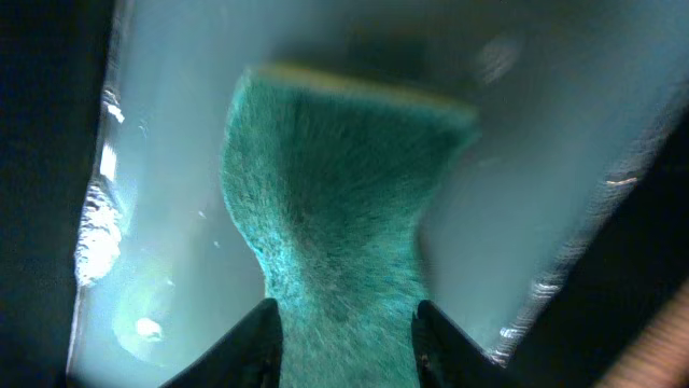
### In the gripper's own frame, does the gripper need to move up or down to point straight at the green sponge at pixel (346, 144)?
Up

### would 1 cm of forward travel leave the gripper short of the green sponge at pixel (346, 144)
Yep

